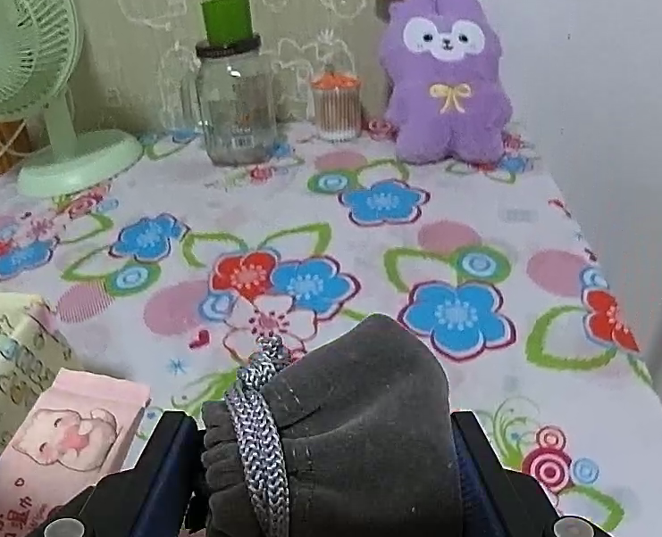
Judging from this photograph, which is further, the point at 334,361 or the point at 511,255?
the point at 511,255

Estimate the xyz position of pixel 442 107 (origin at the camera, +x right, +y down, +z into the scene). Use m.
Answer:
(0.117, -0.169, 0.553)

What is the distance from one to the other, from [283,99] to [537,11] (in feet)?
1.16

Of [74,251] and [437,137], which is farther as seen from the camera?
[437,137]

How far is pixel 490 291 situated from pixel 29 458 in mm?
328

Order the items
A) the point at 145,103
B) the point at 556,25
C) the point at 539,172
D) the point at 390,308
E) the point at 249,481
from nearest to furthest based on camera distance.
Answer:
the point at 249,481
the point at 390,308
the point at 539,172
the point at 556,25
the point at 145,103

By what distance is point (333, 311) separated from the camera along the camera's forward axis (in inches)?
15.19

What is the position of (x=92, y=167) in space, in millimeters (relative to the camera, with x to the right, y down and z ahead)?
(-288, -124, 616)

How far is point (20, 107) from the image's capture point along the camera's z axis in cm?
52.1

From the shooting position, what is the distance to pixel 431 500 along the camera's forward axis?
0.311 ft

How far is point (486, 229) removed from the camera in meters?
0.47

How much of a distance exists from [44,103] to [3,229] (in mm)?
148

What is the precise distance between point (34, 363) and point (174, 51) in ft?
1.83

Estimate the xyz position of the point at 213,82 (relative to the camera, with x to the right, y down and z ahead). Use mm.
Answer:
(-124, -199, 554)

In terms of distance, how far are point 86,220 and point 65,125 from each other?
0.17 meters

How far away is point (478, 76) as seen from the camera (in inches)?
21.87

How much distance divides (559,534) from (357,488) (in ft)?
0.13

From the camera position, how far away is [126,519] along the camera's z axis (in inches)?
3.05

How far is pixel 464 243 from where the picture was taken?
44.9 cm

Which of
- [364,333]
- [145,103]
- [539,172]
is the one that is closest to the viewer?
[364,333]

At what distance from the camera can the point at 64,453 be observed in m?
0.15

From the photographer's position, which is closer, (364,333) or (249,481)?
(249,481)

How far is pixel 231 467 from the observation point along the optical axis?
0.10 m
